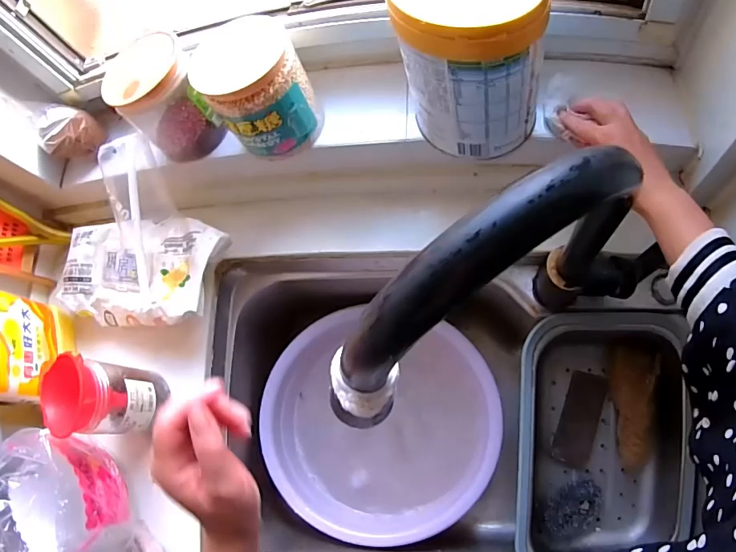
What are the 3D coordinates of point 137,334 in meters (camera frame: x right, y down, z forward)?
(-0.319, 0.075, 0.624)

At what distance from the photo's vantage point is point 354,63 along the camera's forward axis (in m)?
0.55

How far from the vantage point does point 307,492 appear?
0.65 meters

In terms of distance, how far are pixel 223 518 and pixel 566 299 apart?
0.44 metres

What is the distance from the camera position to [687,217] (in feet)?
1.15

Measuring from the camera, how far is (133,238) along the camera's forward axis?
0.55m

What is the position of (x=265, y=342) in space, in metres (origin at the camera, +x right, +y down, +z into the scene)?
(-0.140, 0.089, 0.658)

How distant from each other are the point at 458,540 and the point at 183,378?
0.46 metres

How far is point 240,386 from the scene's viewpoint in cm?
64.6

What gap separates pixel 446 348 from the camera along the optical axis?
675 mm

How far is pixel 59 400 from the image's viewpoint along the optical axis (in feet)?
1.41

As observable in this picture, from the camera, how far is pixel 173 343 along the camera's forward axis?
61.0 centimetres

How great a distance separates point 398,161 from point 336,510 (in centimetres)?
47.5

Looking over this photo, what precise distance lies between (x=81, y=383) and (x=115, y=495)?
17.0 centimetres

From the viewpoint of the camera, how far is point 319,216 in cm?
64.2

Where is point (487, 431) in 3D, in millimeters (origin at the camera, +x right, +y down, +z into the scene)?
(159, 204, 618)

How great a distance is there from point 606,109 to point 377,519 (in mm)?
592
